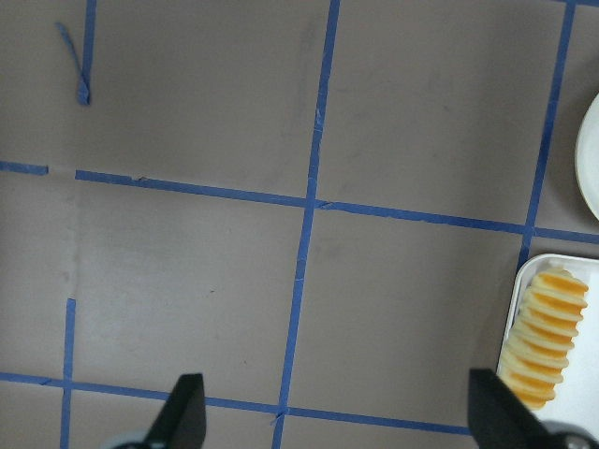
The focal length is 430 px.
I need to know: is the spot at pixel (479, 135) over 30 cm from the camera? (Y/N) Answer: Y
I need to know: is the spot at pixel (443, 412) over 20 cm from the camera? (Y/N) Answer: Y
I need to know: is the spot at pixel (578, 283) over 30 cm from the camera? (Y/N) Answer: Y
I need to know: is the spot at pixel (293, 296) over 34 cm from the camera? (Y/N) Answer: Y
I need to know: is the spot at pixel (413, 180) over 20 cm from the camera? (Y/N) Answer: Y
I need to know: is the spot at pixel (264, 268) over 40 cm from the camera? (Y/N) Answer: Y
